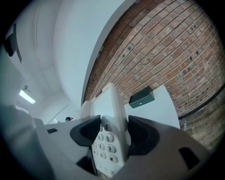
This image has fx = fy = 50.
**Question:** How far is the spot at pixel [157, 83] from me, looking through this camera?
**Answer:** 39.6 cm

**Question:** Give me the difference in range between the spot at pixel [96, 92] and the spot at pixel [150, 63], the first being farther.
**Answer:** 53.9 cm

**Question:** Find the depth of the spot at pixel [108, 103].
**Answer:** 10.2 cm

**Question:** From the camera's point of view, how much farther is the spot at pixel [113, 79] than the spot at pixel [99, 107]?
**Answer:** 47.6 cm

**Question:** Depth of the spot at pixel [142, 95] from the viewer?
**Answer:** 43.6 cm

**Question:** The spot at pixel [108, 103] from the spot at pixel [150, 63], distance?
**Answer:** 45.0 cm

